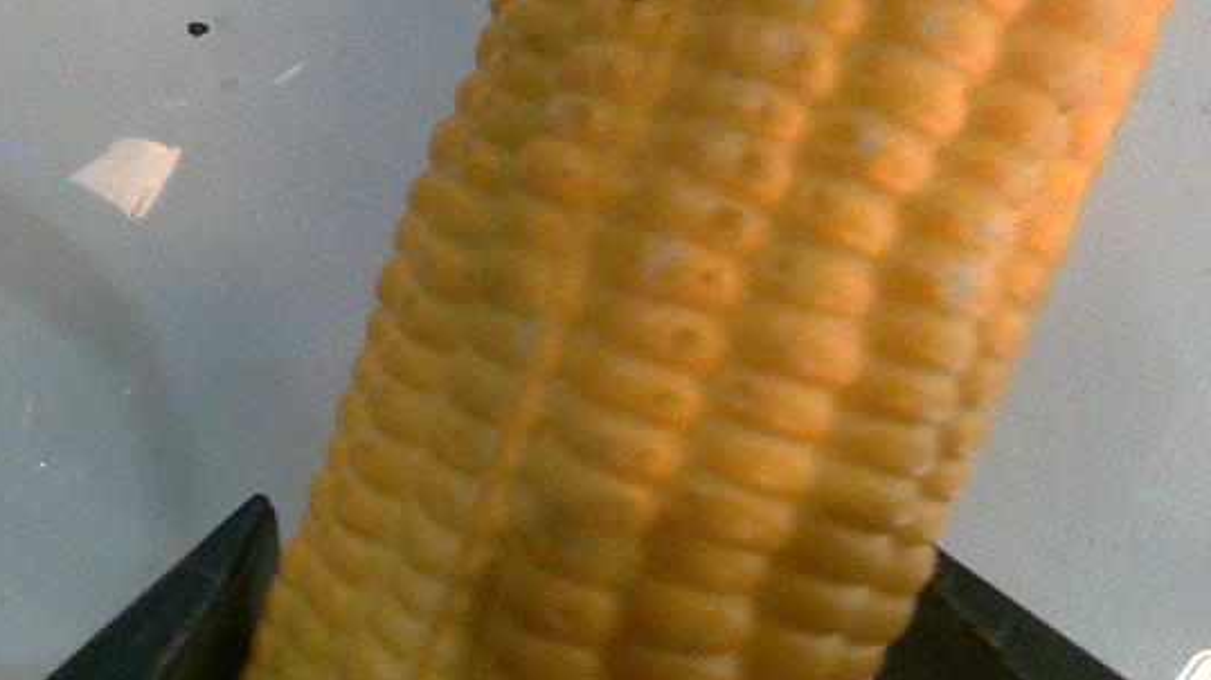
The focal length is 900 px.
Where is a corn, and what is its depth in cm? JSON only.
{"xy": [732, 237], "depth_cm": 5.6}
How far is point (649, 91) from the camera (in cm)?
5.8
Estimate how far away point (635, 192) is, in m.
0.06
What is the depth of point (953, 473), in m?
0.06
